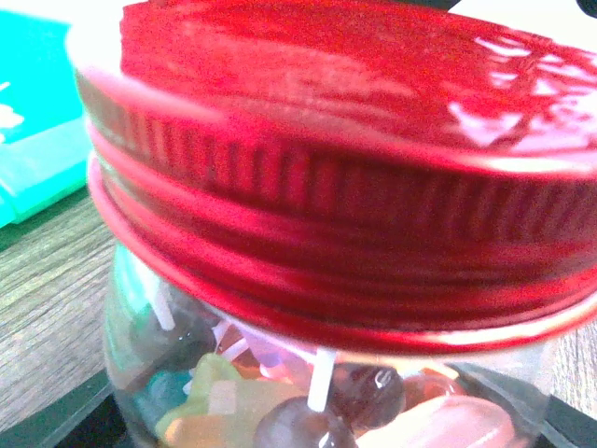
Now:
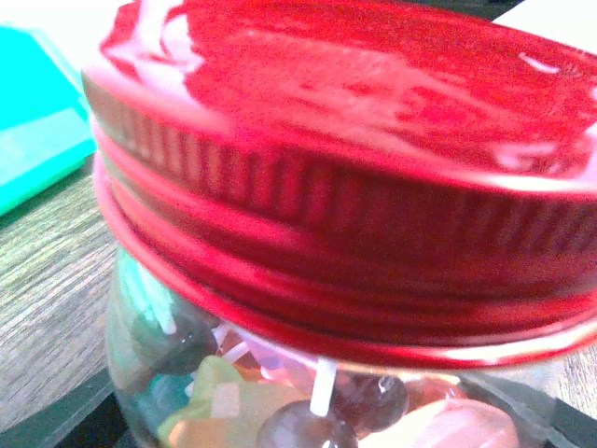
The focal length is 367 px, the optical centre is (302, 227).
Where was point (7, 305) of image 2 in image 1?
[80, 265]
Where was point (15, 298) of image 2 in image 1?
[86, 259]
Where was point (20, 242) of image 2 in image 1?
[89, 214]
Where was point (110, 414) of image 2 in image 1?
on the gripper
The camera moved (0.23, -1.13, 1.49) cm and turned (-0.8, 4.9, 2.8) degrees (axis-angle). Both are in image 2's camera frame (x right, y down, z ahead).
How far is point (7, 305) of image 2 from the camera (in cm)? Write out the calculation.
Same point in image 1: (80, 265)
Lens distortion: small
With the camera's turn undone = (80, 265) rotated by (0.8, -4.9, -2.8) degrees = (37, 274)
Disparity in y = 274 - 305 = -31 px
Pixels from centre = 274 - 227 = 47 px
Depth = (focal length * move down - pixels from centre * move ahead) / disparity = (367 * (-1.13) - 47 * 1.49) / (-31) = (-414.71 - 70.03) / (-31) = -484.74 / (-31) = 15.6 cm
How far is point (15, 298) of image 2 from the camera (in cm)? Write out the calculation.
Same point in image 1: (86, 259)
Lens distortion: small
With the camera's turn undone = (86, 259) rotated by (0.8, -4.9, -2.8) degrees = (44, 267)
Disparity in y = 267 - 298 = -31 px
Pixels from centre = 267 - 227 = 40 px
Depth = (focal length * move down - pixels from centre * move ahead) / disparity = (367 * (-1.13) - 40 * 1.49) / (-31) = (-414.71 - 59.6) / (-31) = -474.31 / (-31) = 15.3 cm
